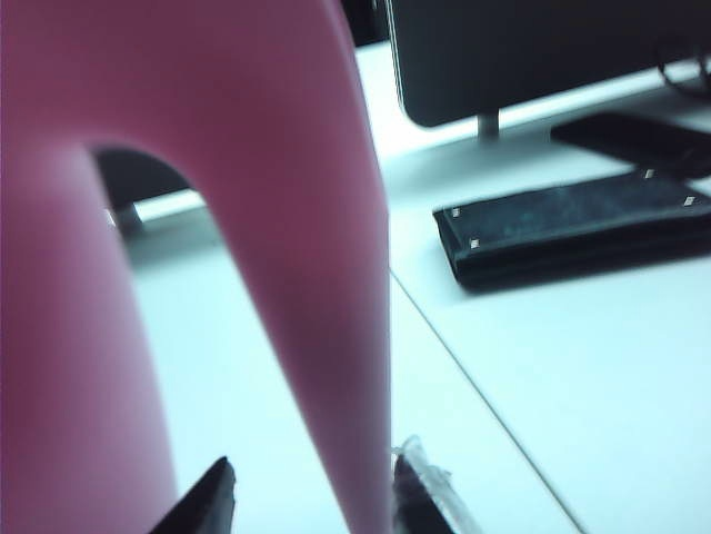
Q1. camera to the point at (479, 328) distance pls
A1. 29.7 cm

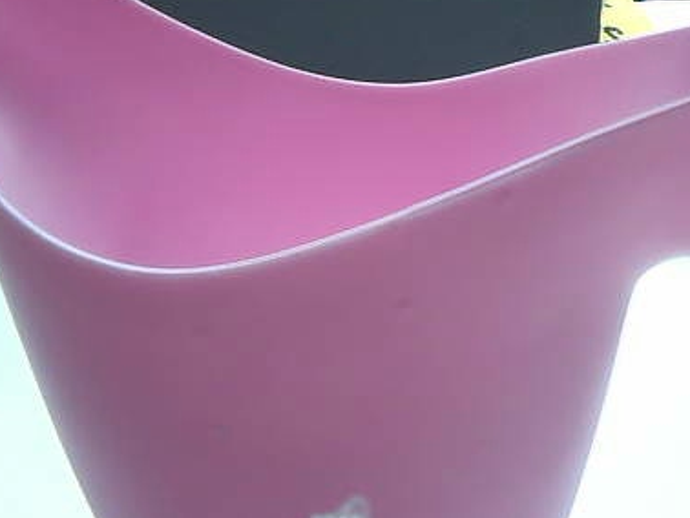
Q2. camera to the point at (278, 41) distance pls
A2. 53.4 cm

